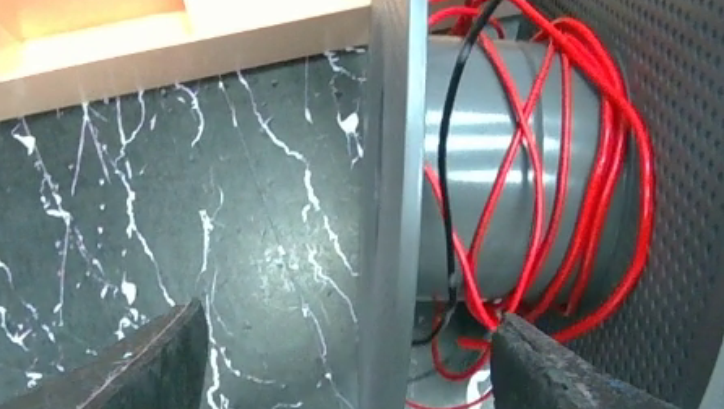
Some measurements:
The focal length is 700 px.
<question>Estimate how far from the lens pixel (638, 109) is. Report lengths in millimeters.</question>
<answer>188 mm</answer>
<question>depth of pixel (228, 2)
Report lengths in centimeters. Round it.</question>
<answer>31 cm</answer>
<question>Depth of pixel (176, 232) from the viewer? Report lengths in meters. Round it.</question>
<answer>0.31 m</answer>
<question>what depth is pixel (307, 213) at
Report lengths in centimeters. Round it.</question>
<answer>32 cm</answer>
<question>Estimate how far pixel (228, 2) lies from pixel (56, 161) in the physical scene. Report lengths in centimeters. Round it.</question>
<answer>11 cm</answer>
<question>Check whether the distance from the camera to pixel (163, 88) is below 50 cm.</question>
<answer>yes</answer>
